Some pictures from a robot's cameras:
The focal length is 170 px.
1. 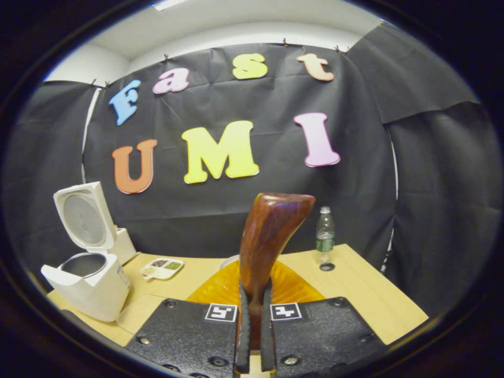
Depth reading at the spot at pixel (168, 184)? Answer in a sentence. It's 73.2 cm away.
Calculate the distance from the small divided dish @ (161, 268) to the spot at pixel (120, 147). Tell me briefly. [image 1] Straight line: 75.8 cm.
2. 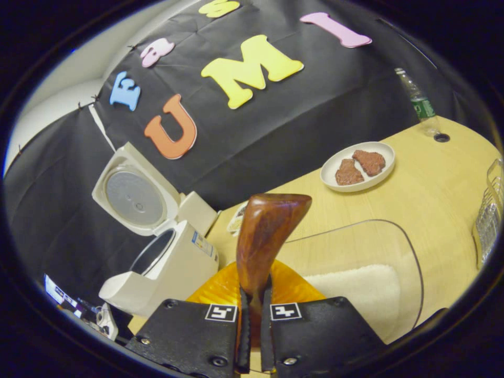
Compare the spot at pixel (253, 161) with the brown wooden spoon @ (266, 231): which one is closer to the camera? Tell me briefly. Should be the brown wooden spoon @ (266, 231).
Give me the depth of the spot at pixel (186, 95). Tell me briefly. 57.8 cm, roughly.
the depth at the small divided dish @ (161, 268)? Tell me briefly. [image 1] Maybe 52.2 cm.
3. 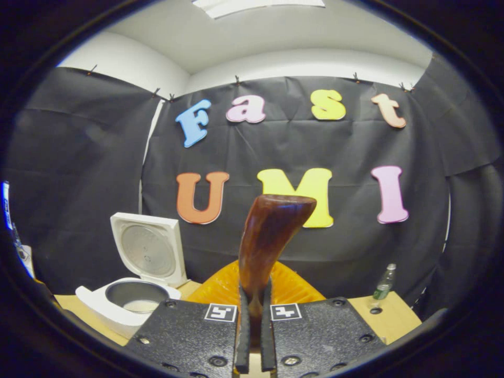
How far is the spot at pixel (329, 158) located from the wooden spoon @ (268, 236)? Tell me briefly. Looks like 75.9 cm.
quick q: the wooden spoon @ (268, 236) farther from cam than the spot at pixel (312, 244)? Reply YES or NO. NO.
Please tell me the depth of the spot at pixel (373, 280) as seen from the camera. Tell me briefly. Approximately 52.2 cm.
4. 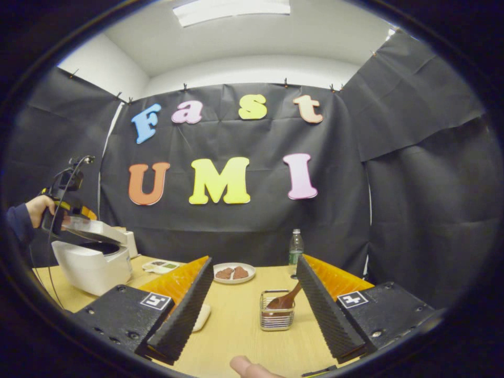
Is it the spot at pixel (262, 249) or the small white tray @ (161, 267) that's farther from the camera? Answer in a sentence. The spot at pixel (262, 249) is farther.
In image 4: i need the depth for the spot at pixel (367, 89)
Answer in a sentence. It's about 71.6 cm away.
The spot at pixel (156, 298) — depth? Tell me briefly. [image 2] 14.7 cm.
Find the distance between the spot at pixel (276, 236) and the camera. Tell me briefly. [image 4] 87.4 cm or so.
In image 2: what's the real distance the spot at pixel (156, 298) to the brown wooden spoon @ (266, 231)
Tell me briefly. Roughly 20.4 cm in a straight line.
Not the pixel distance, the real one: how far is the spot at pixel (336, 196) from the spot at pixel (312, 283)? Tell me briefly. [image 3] Around 45.6 cm.
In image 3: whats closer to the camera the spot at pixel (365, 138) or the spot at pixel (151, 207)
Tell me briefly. Looks like the spot at pixel (365, 138).
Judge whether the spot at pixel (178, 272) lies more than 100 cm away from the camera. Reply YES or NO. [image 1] NO.
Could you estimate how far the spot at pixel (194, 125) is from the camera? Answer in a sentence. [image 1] It's roughly 73.1 cm from the lens.
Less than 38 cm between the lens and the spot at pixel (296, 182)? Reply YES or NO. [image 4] NO.
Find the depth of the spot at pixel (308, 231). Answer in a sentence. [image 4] I'd estimate 87.6 cm.
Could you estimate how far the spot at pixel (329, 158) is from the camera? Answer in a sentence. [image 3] That's 71.6 cm.
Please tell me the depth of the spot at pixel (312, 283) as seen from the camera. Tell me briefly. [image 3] Estimated at 60.5 cm.
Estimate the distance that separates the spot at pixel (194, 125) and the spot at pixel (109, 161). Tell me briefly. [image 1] Approximately 56.0 cm.
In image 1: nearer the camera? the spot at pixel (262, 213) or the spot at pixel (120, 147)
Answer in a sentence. The spot at pixel (262, 213) sits closer.
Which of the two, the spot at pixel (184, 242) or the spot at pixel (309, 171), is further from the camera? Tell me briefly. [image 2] The spot at pixel (309, 171), by depth.
